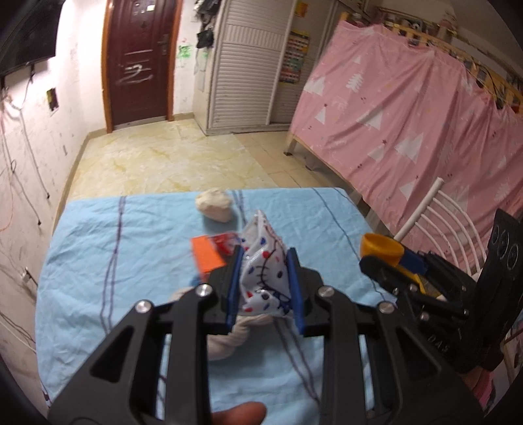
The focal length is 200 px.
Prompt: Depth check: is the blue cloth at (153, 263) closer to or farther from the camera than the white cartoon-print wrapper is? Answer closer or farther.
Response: farther

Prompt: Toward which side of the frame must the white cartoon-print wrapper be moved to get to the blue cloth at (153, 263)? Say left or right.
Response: left

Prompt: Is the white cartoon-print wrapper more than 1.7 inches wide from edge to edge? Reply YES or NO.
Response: NO.

